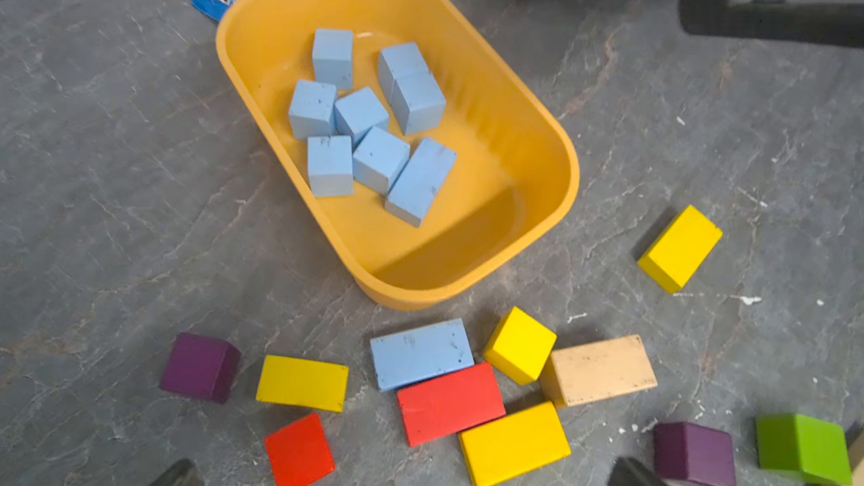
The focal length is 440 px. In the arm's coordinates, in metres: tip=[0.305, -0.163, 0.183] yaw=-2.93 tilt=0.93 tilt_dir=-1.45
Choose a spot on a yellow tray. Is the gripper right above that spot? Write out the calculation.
Yellow tray: at (510, 190)
Going straight down, the gripper lands at: (370, 455)
Error right in the picture ≈ 0.101 m
Error up in the picture ≈ 0.167 m
Picture right, in the arm's axes = (cos(yaw), sin(yaw)) = (cos(-2.93), sin(-2.93)) = (-0.978, -0.210)
Picture up, in the arm's axes = (-sin(yaw), cos(yaw)) = (0.210, -0.978)
Move = error right · picture right + error up · picture up = 0.101 · (-0.978, -0.210) + 0.167 · (0.210, -0.978) = (-0.064, -0.185) m
Target = tip + move = (0.305, -0.163) + (-0.064, -0.185) = (0.241, -0.348) m
Length of the move = √((-0.064)² + (-0.185)²) = 0.196 m
Lined up (within 0.02 m)? 0.196 ≥ 0.02, so no
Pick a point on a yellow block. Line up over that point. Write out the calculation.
Yellow block: at (519, 443)
Going straight down, the gripper lands at: (370, 455)
Error right in the picture ≈ 0.085 m
Error up in the picture ≈ 0.005 m
Picture right, in the arm's axes = (cos(yaw), sin(yaw)) = (cos(-2.93), sin(-2.93)) = (-0.978, -0.210)
Picture up, in the arm's axes = (-sin(yaw), cos(yaw)) = (0.210, -0.978)
Move = error right · picture right + error up · picture up = 0.085 · (-0.978, -0.210) + 0.005 · (0.210, -0.978) = (-0.082, -0.023) m
Target = tip + move = (0.305, -0.163) + (-0.082, -0.023) = (0.223, -0.186) m
Length of the move = √((-0.082)² + (-0.023)²) = 0.085 m
Lined up before moving (within 0.02 m)? 0.085 ≥ 0.02, so no
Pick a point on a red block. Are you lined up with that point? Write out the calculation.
Red block: at (454, 402)
Going straight down, the gripper lands at: (370, 455)
Error right in the picture ≈ 0.048 m
Error up in the picture ≈ 0.025 m
Picture right, in the arm's axes = (cos(yaw), sin(yaw)) = (cos(-2.93), sin(-2.93)) = (-0.978, -0.210)
Picture up, in the arm's axes = (-sin(yaw), cos(yaw)) = (0.210, -0.978)
Move = error right · picture right + error up · picture up = 0.048 · (-0.978, -0.210) + 0.025 · (0.210, -0.978) = (-0.042, -0.035) m
Target = tip + move = (0.305, -0.163) + (-0.042, -0.035) = (0.263, -0.198) m
Length of the move = √((-0.042)² + (-0.035)²) = 0.055 m
Lined up (within 0.02 m)? 0.055 ≥ 0.02, so no
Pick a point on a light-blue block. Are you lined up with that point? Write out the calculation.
Light-blue block: at (418, 353)
Going straight down, the gripper lands at: (370, 455)
Error right in the picture ≈ 0.027 m
Error up in the picture ≈ 0.051 m
Picture right, in the arm's axes = (cos(yaw), sin(yaw)) = (cos(-2.93), sin(-2.93)) = (-0.978, -0.210)
Picture up, in the arm's axes = (-sin(yaw), cos(yaw)) = (0.210, -0.978)
Move = error right · picture right + error up · picture up = 0.027 · (-0.978, -0.210) + 0.051 · (0.210, -0.978) = (-0.016, -0.056) m
Target = tip + move = (0.305, -0.163) + (-0.016, -0.056) = (0.289, -0.219) m
Length of the move = √((-0.016)² + (-0.056)²) = 0.058 m
Lined up (within 0.02 m)? 0.058 ≥ 0.02, so no
